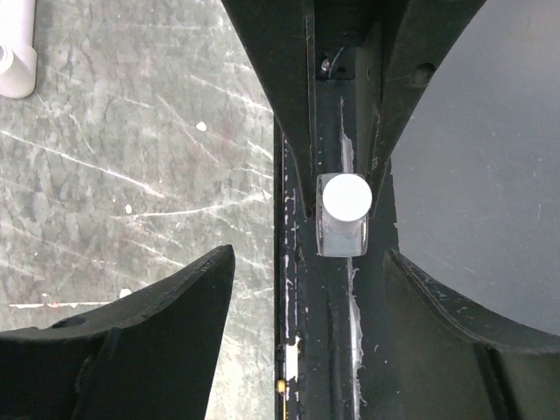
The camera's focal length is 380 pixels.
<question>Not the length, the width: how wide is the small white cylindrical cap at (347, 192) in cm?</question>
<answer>1.5</answer>
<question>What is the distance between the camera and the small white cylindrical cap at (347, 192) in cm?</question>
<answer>11.8</answer>
